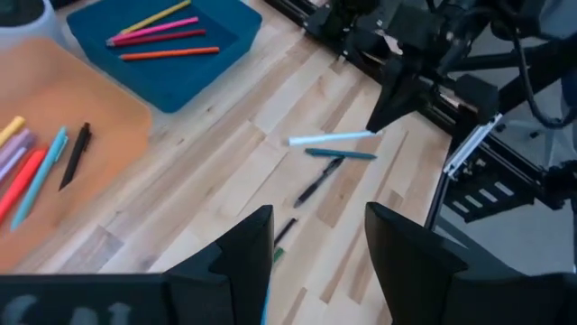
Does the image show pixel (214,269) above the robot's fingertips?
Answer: no
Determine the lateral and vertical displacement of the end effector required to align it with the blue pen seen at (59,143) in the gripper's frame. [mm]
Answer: left by 316 millimetres / down by 47 millimetres
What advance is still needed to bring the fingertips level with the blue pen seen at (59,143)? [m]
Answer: 0.268 metres
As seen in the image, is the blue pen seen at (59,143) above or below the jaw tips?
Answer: above
